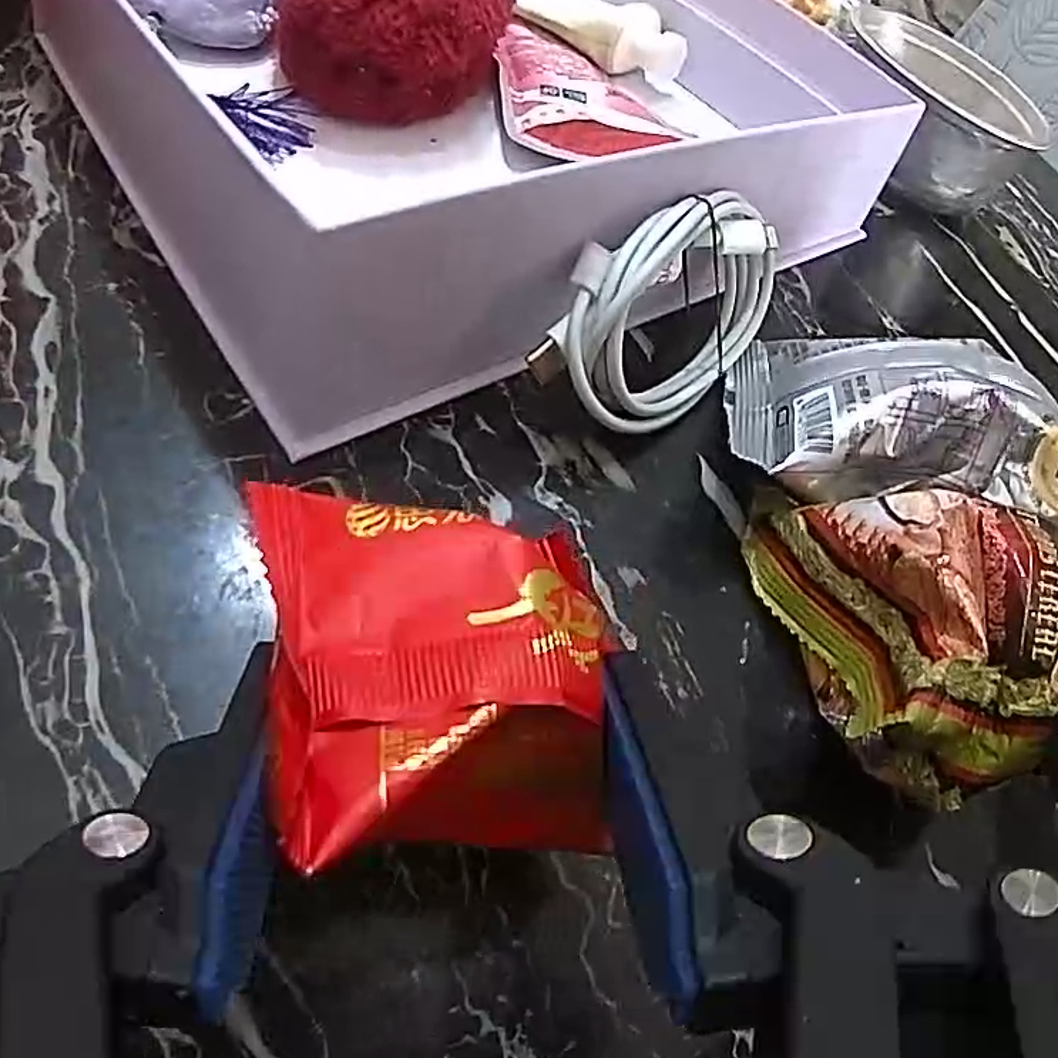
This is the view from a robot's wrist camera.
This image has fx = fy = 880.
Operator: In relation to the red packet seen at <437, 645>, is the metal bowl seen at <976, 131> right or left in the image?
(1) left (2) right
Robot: 2
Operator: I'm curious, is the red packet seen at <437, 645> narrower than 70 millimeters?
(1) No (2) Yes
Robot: 2
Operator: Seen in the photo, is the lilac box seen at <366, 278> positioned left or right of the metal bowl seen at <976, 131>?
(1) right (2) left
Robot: 2
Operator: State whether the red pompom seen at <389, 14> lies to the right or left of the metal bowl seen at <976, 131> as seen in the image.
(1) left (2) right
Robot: 1
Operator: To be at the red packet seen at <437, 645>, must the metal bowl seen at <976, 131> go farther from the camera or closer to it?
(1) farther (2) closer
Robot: 2
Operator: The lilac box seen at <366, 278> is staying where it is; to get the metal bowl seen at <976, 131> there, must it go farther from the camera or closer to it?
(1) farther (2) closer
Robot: 2
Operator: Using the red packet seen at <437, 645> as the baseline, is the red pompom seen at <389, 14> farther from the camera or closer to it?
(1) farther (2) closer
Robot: 1
